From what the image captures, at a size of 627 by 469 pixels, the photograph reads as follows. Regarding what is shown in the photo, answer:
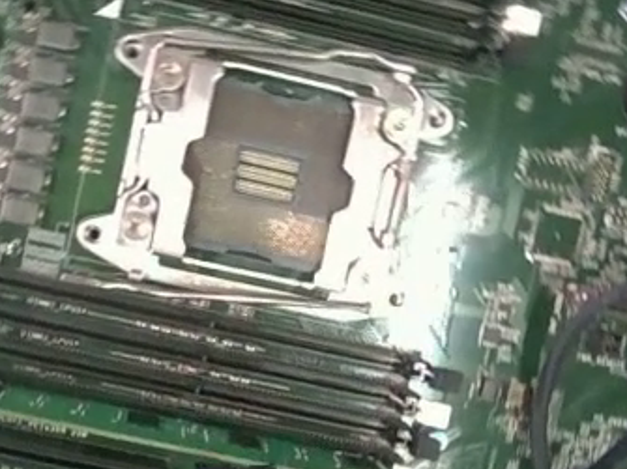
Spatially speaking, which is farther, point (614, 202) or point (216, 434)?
point (614, 202)

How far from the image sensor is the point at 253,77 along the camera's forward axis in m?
0.219

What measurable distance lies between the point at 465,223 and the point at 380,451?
7.4 cm

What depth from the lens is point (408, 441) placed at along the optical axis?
0.715 ft

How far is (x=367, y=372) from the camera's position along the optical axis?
0.743ft

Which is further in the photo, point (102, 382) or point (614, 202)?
point (614, 202)

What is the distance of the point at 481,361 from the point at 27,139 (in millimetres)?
153

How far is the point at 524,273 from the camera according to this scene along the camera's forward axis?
0.238 metres

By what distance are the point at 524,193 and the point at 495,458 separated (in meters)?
0.083

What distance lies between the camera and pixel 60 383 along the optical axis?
0.688ft

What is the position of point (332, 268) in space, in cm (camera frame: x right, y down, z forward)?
(0.5, 1.0, 22.2)

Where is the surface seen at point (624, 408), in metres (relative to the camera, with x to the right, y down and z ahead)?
(0.096, 0.055, 0.243)

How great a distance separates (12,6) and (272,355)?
0.129 metres

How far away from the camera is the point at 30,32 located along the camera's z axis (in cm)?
20.9

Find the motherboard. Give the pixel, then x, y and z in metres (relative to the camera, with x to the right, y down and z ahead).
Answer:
[547,256], at (0.071, 0.007, 0.239)

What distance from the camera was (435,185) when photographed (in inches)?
9.13

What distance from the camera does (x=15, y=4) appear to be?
20.9 centimetres
